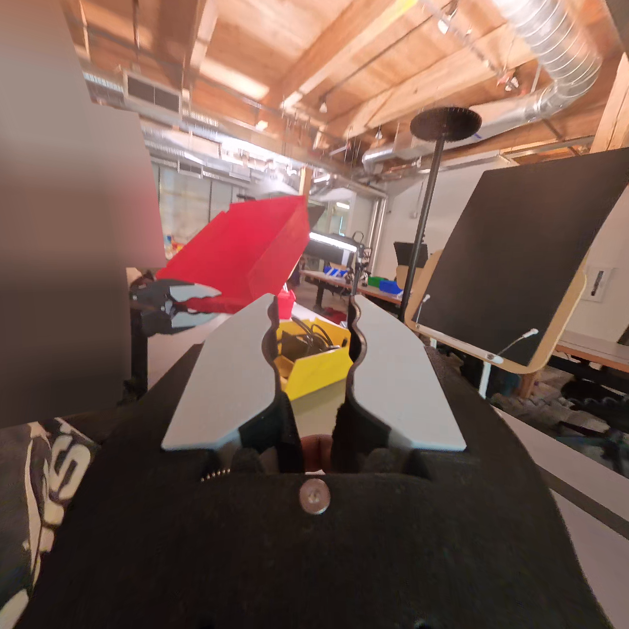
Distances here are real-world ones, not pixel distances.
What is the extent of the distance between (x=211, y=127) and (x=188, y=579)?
5.39 meters

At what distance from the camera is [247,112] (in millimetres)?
4818

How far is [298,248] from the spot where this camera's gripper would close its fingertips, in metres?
0.43

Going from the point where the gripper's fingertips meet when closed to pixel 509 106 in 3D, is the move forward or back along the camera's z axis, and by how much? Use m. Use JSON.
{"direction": "forward", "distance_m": 2.624}

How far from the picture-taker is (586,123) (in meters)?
3.46

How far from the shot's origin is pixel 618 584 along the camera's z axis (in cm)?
30.6

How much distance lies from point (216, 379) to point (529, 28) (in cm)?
289.0

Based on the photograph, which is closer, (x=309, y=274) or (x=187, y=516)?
(x=187, y=516)

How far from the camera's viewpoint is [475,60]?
9.221 feet

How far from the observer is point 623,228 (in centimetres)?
470.1

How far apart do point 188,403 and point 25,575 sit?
28.2 cm

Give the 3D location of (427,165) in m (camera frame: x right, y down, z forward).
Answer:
(1.877, -2.469, 4.375)

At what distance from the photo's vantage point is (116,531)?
1.89 inches

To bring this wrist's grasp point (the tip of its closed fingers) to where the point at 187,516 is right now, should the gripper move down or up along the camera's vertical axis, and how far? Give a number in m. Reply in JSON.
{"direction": "down", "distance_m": 0.044}

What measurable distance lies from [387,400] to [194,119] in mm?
5349

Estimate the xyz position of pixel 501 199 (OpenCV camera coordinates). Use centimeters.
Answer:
(45.0, -27.8, 63.6)

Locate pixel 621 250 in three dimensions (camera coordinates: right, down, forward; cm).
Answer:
(547.4, -113.7, 470.8)

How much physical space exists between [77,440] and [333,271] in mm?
3247

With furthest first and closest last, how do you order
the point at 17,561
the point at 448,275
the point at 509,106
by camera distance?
the point at 509,106 → the point at 448,275 → the point at 17,561

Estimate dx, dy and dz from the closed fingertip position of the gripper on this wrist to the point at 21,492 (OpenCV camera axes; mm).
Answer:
(-250, 161, 81)

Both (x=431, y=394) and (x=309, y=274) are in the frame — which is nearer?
(x=431, y=394)

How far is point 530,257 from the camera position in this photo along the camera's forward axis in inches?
21.56

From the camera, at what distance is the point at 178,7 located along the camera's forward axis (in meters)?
2.98

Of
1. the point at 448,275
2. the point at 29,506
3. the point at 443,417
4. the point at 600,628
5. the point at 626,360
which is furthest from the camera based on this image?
the point at 626,360

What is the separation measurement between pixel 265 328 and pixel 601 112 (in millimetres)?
5460

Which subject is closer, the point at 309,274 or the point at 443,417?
the point at 443,417

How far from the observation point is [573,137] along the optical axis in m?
3.65
